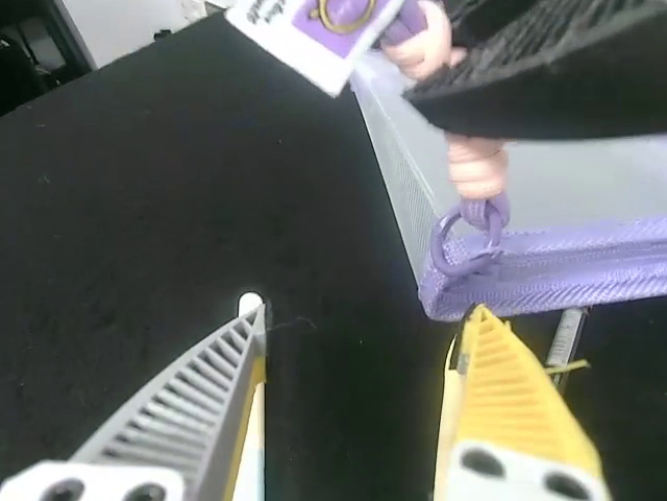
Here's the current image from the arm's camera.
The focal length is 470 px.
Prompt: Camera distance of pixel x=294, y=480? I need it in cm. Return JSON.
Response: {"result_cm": 18.7}

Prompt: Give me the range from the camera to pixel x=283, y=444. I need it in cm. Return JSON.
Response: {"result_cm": 19.8}

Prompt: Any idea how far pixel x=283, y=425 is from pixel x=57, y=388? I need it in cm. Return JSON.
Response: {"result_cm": 12.0}

